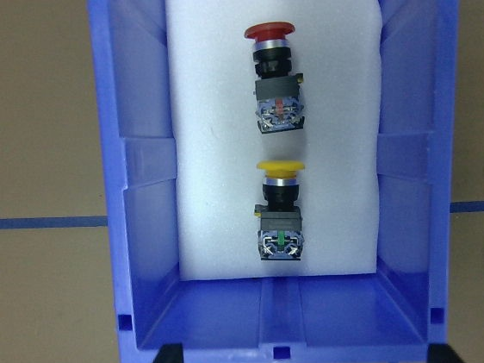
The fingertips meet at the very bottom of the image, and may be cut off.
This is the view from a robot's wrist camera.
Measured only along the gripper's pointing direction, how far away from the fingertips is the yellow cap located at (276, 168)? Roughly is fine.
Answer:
16 centimetres.
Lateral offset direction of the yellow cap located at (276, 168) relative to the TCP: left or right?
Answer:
Left.
